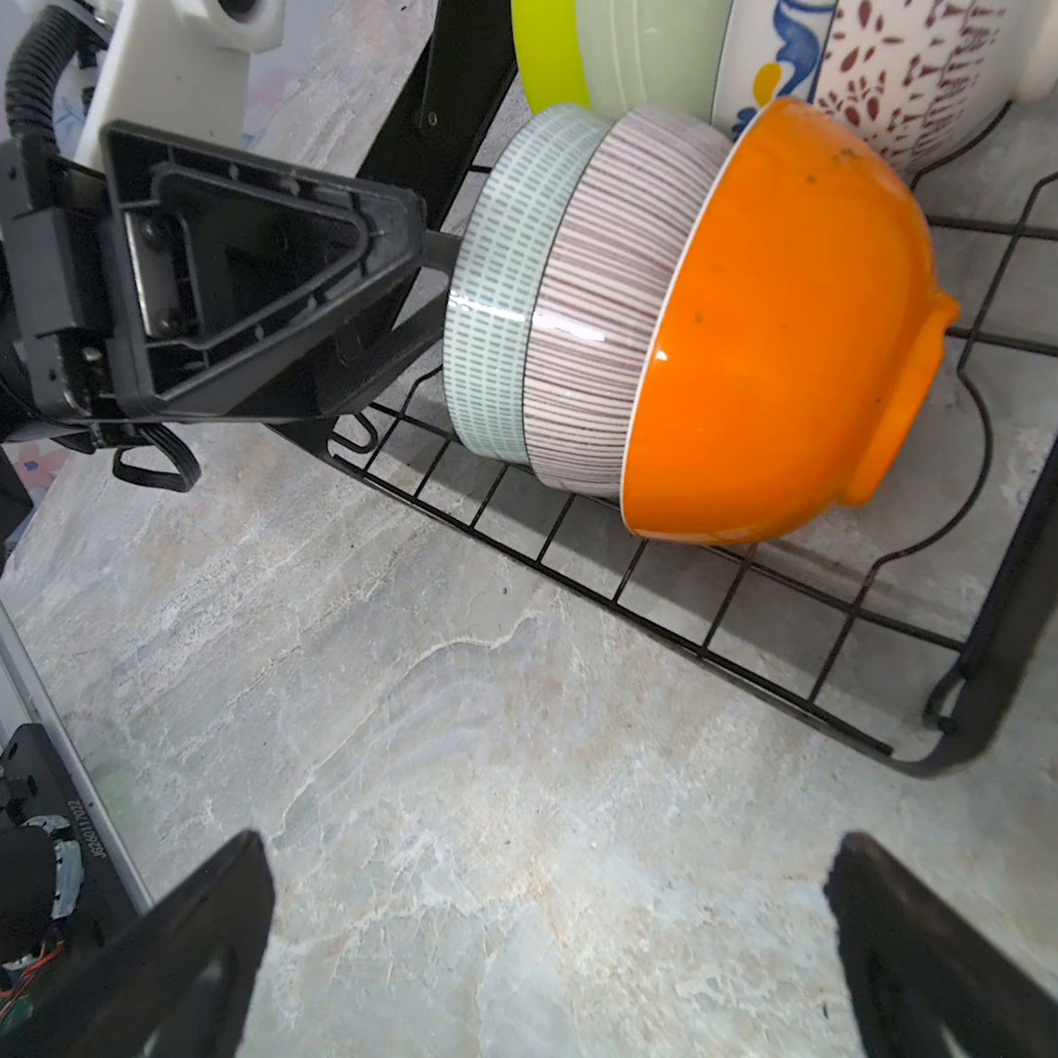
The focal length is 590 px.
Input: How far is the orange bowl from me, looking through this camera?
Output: 13.9 cm.
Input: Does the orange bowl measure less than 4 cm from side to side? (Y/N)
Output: N.
